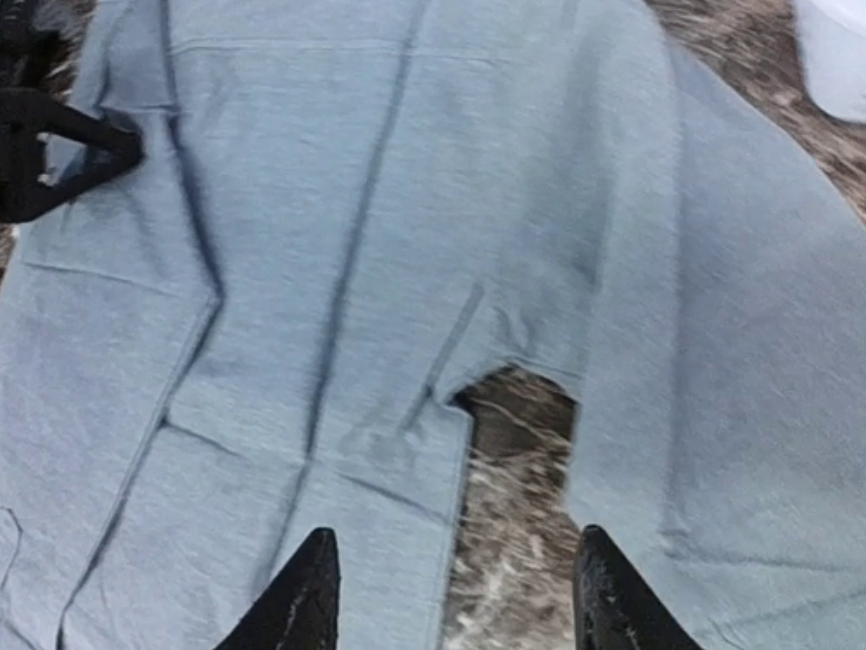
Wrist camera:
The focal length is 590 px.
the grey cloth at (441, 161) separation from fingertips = 19.2 centimeters
